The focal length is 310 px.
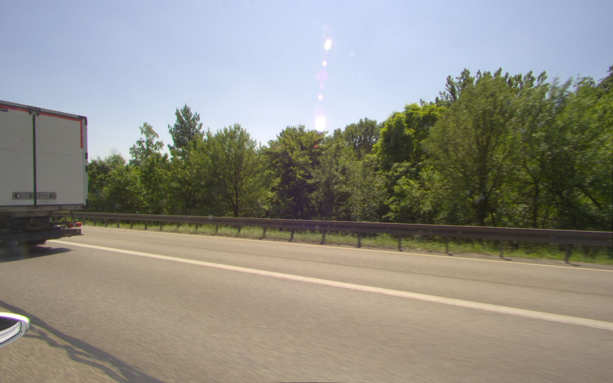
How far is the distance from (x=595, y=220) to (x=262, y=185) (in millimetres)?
18265

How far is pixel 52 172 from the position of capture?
8.56 m

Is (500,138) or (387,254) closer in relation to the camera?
(387,254)

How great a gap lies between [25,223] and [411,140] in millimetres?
19672

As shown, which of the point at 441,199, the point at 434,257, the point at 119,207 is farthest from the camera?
the point at 119,207

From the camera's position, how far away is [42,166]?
8.36 metres

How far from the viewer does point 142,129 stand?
126 feet

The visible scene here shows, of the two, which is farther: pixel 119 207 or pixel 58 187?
pixel 119 207

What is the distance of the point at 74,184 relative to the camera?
29.5 feet

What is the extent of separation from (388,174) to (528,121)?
27.1ft

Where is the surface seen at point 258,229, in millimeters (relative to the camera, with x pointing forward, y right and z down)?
(13468, -2080, 1322)

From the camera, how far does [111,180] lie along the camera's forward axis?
29.4 metres

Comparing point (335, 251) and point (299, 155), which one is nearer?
point (335, 251)

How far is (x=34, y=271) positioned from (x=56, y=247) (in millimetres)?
3849

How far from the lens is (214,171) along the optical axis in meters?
20.5

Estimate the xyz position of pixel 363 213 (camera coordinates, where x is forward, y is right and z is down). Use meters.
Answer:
(20.97, 3.81, 1.00)

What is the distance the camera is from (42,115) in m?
8.35

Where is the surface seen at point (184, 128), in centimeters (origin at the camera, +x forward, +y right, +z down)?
(2974, -1164, -630)

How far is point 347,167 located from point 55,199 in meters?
16.7

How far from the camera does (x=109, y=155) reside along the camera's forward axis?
34083 mm

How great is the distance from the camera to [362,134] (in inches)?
1772

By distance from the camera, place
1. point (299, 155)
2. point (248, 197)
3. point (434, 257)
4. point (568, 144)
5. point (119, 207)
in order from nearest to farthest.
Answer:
point (434, 257)
point (568, 144)
point (299, 155)
point (248, 197)
point (119, 207)

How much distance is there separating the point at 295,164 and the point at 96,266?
1577cm
